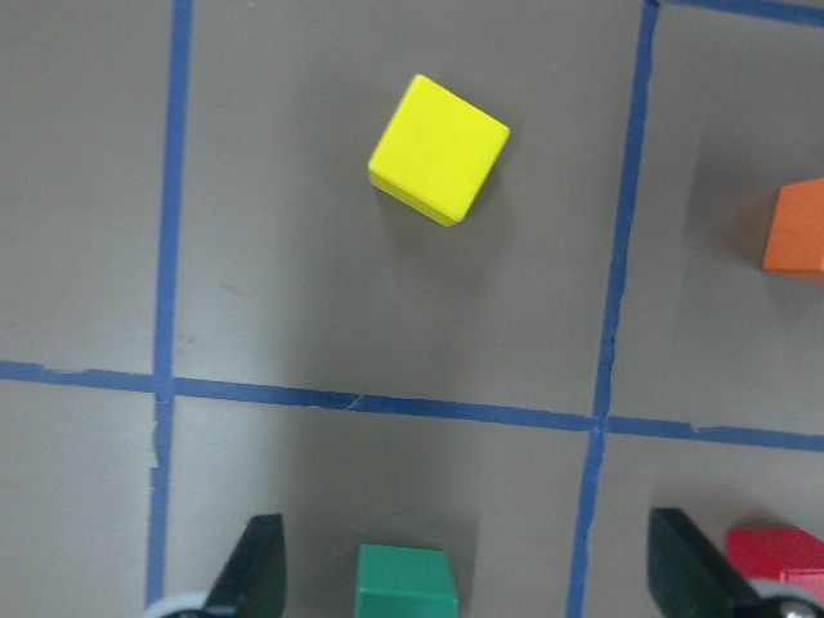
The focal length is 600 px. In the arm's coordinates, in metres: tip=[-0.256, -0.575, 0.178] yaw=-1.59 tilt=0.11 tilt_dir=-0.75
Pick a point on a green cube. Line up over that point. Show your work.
Green cube: at (404, 582)
Spot straight below the gripper: (418, 404)
Error right in the picture: about -0.010 m
Error up in the picture: about -0.083 m
Picture right, in the arm's axes = (cos(yaw), sin(yaw)) = (cos(-1.59), sin(-1.59)) = (-0.019, -1.000)
Picture up, in the arm's axes = (-sin(yaw), cos(yaw)) = (1.000, -0.019)
Move = error right * picture right + error up * picture up = -0.010 * (-0.019, -1.000) + (-0.083) * (1.000, -0.019) = (-0.083, 0.012) m
Target = tip + move = (-0.256, -0.575) + (-0.083, 0.012) = (-0.339, -0.563) m
Distance to move = sqrt((-0.083)^2 + 0.012^2) = 0.084 m
Already lined up (within 0.02 m)? 0.084 >= 0.02, so no
